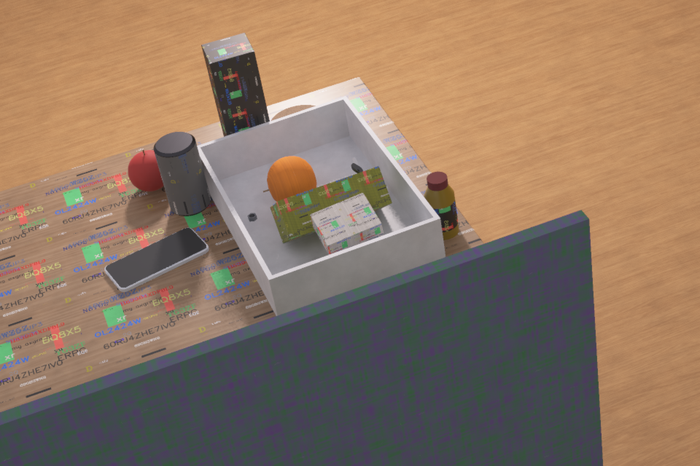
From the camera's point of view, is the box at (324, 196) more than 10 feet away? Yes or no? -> no
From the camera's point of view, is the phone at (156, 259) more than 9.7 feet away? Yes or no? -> no
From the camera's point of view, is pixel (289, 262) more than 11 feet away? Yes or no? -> no
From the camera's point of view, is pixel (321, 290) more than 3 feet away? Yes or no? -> yes
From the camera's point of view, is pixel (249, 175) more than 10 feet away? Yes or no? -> no
